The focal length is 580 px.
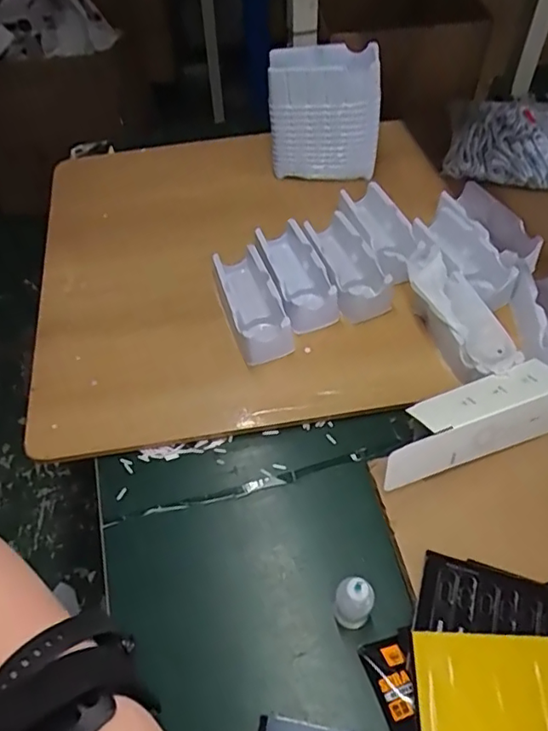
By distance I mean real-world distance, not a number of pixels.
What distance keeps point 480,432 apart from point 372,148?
1.741 ft

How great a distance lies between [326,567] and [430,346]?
0.316 meters

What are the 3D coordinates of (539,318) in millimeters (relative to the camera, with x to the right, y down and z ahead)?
(336, -60, 733)

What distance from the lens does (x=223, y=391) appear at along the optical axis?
2.413 feet

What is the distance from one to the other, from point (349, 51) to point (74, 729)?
0.919 meters

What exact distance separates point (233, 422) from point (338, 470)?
14.1 centimetres

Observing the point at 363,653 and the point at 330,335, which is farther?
the point at 330,335

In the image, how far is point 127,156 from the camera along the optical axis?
37.57 inches

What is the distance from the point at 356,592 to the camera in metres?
0.513

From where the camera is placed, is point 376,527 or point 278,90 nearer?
point 376,527

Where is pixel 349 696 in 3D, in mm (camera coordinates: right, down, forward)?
(70, 307, 538)

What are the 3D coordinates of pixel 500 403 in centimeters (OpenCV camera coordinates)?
(24.5, 4.1, 62.7)

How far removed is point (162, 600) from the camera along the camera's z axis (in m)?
0.591

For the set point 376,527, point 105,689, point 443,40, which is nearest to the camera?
point 105,689

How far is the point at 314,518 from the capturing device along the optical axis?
641 mm

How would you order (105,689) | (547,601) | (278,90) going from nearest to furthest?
1. (105,689)
2. (547,601)
3. (278,90)

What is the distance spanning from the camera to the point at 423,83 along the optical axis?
1.207m

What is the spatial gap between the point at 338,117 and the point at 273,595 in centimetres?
69.7

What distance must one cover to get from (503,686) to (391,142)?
837 millimetres

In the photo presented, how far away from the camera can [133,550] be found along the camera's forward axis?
2.030 ft

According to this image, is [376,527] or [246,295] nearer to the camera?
[376,527]

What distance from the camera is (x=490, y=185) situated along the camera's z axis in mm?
970

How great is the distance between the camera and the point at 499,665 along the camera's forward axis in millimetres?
523
